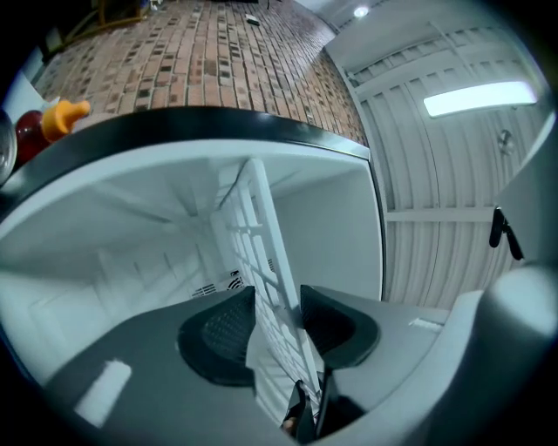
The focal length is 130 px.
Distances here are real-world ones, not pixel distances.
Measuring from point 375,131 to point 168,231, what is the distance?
7.181 feet

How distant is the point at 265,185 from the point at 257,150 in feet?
0.081

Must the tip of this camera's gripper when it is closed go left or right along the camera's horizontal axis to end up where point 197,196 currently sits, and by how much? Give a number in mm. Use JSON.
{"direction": "left", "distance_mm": 80}

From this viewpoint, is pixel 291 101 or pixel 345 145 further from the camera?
pixel 291 101

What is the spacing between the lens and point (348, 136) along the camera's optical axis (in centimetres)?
80.5

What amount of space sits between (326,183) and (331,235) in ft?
0.265

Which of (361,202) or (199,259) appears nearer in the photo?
(361,202)

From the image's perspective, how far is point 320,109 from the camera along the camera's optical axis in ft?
2.098

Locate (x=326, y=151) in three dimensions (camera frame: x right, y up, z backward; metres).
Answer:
(0.037, 0.056, -0.091)

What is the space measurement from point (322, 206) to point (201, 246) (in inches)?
8.62

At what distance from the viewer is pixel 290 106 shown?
515mm

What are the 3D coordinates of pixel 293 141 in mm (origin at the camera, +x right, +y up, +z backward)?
(9, 50, -73)

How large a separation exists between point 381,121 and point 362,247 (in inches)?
81.38

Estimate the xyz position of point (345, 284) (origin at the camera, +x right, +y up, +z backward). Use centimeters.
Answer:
(11.1, -10.3, -19.1)

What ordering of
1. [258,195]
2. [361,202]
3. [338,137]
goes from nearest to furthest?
[258,195] < [338,137] < [361,202]

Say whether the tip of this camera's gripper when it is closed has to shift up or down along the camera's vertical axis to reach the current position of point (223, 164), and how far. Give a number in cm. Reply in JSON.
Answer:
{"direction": "up", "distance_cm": 8.7}

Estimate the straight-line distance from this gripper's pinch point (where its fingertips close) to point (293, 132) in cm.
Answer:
11.6

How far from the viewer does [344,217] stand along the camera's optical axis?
6.83 inches

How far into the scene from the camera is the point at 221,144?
63 mm

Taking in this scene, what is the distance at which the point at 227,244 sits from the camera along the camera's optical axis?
239 millimetres

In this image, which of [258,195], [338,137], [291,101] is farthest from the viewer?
[291,101]

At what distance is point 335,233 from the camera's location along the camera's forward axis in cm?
19.1

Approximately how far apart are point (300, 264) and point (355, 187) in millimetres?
178

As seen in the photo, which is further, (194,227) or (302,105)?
(302,105)

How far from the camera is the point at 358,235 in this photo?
165 millimetres

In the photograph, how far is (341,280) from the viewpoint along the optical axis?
198 mm

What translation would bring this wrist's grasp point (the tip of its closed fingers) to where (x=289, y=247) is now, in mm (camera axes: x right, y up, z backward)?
(14, 0, -164)
